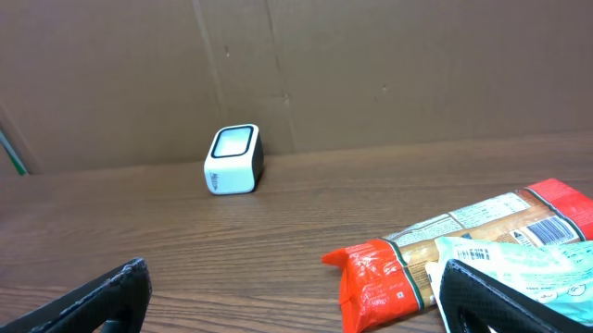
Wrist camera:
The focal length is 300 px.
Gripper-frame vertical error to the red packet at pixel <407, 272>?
down by 13.2 centimetres

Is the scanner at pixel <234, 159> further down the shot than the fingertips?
no

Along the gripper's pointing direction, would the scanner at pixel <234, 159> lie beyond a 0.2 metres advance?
yes

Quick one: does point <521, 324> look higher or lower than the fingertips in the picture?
lower

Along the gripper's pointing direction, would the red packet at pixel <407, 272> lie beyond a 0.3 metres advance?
no

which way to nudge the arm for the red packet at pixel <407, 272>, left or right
right

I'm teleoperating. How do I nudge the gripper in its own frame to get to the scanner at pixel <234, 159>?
left by 10.4 centimetres / down by 13.4 centimetres / forward by 40.1 centimetres

